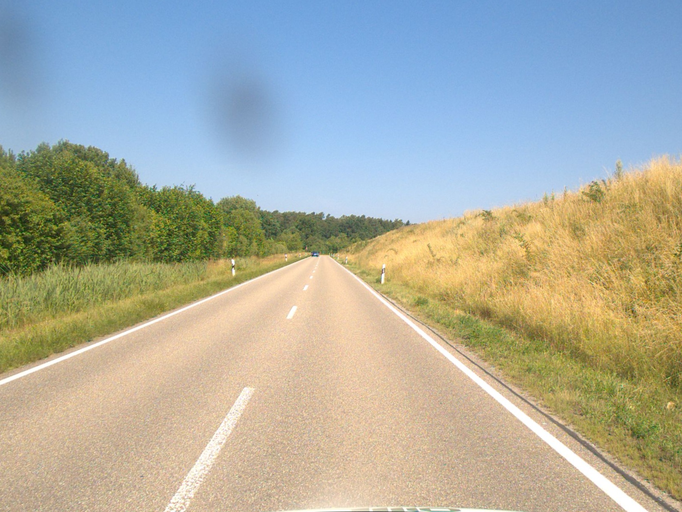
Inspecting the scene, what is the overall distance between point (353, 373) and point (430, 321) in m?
7.22

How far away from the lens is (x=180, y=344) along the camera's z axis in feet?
37.6

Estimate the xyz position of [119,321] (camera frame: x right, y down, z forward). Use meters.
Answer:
(-4.29, 1.22, 13.57)

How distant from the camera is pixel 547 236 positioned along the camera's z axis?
74.1ft

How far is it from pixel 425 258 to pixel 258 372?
32.9 metres

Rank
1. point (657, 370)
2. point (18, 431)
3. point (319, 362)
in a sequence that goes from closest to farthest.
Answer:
point (18, 431), point (657, 370), point (319, 362)

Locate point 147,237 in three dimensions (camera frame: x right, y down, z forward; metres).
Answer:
(-12.92, -1.20, 46.62)

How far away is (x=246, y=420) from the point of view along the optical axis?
6.30 m

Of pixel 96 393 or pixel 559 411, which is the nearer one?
pixel 559 411

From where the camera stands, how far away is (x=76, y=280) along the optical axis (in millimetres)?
16972

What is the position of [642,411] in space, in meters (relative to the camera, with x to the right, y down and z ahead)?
(3.06, 1.50, 6.87)

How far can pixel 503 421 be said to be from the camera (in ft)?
20.7

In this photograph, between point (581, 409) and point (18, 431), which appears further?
point (581, 409)

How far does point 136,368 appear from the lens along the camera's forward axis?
9195 millimetres

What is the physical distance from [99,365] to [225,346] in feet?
7.39

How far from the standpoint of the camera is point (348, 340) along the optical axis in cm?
1225

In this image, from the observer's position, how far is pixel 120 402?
7.14 metres

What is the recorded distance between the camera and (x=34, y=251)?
94.2 feet

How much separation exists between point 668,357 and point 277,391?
5.37 meters

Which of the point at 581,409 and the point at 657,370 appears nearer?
the point at 581,409

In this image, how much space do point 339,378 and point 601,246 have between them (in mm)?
10875

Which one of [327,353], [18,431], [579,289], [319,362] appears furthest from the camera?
[579,289]

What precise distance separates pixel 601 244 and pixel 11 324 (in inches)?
534
